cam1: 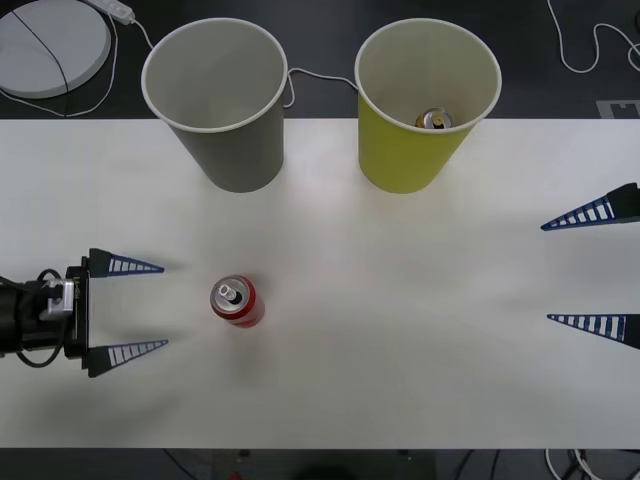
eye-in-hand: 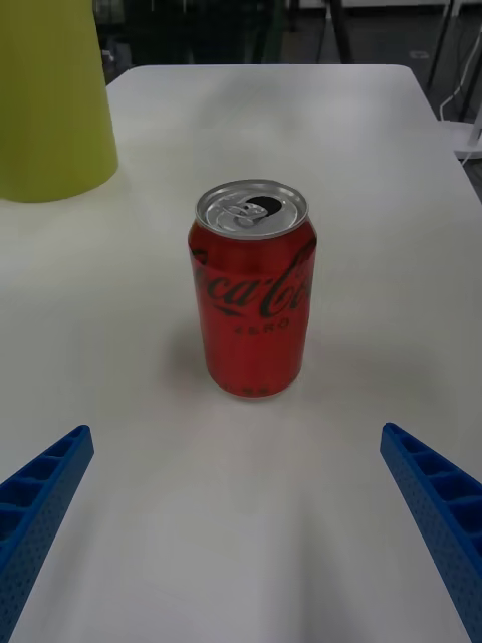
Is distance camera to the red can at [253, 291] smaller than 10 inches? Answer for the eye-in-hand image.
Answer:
Yes.
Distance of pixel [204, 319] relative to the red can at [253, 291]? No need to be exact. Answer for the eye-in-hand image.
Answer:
Roughly 2 inches.
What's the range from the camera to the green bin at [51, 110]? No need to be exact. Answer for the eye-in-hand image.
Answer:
Roughly 16 inches.
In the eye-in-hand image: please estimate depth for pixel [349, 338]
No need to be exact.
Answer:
Roughly 11 inches.
